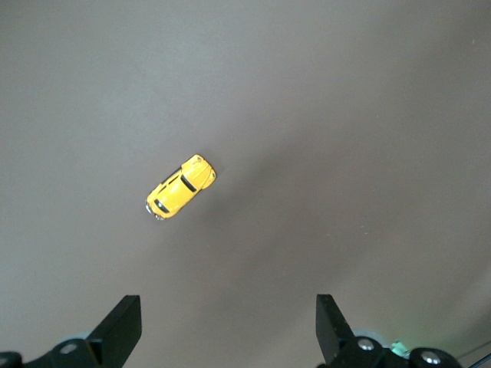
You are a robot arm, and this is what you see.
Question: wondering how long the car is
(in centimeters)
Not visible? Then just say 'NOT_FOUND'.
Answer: about 11.1 cm

